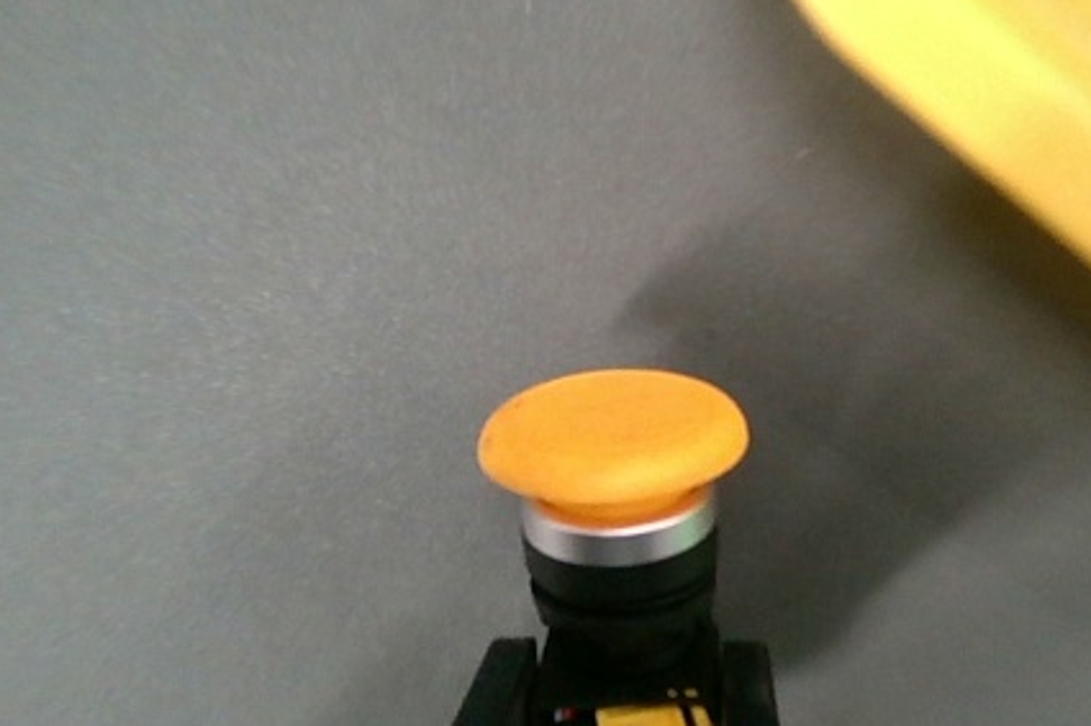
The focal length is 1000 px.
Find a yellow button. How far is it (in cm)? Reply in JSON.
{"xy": [617, 447], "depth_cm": 13.7}
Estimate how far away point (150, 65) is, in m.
0.17
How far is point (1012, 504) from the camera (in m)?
0.19
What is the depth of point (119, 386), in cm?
18.6
